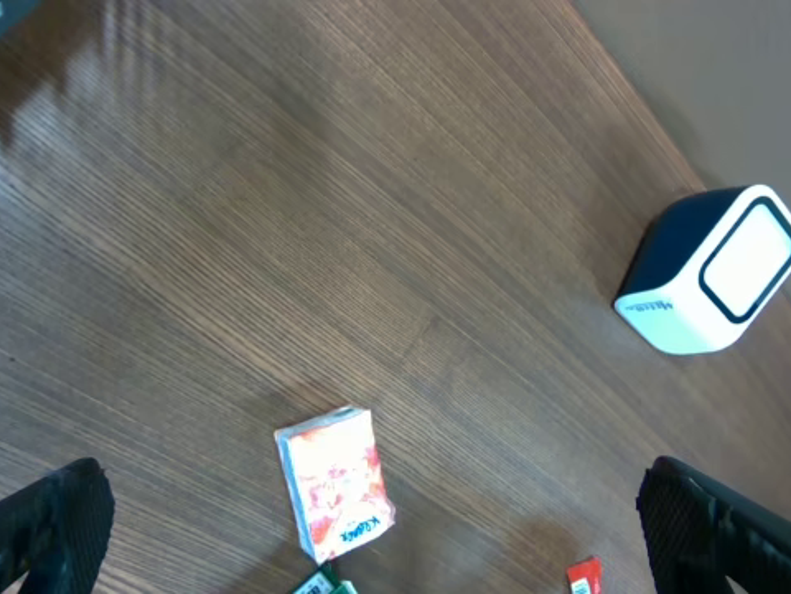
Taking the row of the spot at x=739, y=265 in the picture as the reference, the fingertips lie below it.
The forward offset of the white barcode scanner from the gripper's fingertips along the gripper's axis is 0.297 meters.
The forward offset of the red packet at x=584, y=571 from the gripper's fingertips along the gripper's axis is 0.210 meters.
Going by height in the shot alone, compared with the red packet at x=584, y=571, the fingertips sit higher.
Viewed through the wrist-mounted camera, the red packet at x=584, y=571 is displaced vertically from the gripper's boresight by 0.304 meters down.
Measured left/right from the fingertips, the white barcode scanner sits 0.250 meters right.
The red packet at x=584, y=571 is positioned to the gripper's right.
